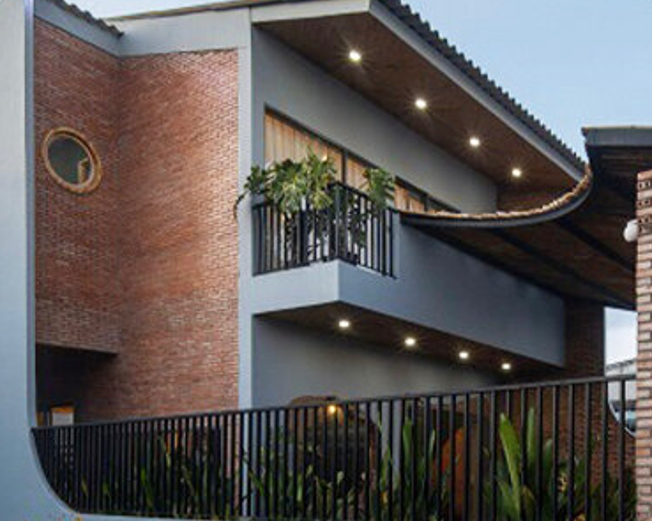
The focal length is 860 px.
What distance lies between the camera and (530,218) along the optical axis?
10235mm

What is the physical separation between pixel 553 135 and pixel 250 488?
10.8 meters

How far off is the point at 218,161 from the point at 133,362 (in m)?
3.50

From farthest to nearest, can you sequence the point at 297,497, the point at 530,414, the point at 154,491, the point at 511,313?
1. the point at 511,313
2. the point at 154,491
3. the point at 297,497
4. the point at 530,414

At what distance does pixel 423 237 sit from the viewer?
43.6 ft

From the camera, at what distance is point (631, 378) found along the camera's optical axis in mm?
6184

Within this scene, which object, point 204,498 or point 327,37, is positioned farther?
point 327,37

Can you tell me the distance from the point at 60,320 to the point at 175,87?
4043mm

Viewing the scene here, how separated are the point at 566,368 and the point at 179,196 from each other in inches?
336

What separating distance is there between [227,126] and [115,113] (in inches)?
102

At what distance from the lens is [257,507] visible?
917 centimetres

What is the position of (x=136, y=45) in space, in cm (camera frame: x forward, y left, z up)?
(1469, 311, 355)

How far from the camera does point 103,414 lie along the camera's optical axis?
46.4 feet

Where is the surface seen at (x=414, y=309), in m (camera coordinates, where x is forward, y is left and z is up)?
(12.78, -1.32, -0.74)

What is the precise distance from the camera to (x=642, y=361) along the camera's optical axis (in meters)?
6.01

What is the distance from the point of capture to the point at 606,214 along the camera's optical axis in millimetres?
9114

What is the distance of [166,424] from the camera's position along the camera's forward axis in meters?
10.4

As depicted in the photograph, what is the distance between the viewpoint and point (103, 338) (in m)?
13.9

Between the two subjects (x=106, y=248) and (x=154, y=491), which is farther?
(x=106, y=248)

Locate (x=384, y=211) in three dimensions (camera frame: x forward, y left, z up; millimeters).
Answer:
(12554, -856, 713)

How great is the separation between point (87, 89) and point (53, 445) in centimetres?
578

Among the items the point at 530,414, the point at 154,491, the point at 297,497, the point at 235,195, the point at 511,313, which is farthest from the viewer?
the point at 511,313

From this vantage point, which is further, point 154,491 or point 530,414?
point 154,491
